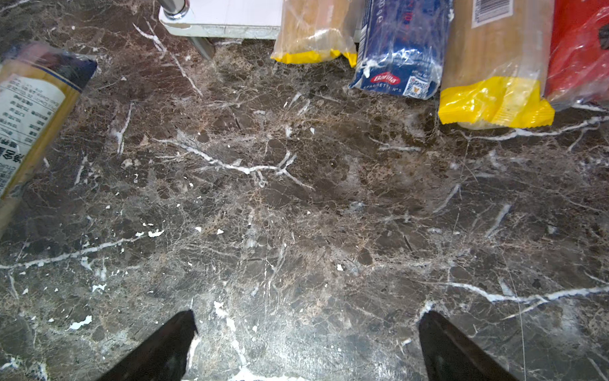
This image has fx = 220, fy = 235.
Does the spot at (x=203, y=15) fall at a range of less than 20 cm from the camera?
no

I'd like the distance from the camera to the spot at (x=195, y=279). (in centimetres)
~26.7 cm

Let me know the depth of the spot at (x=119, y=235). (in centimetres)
~28.9 cm

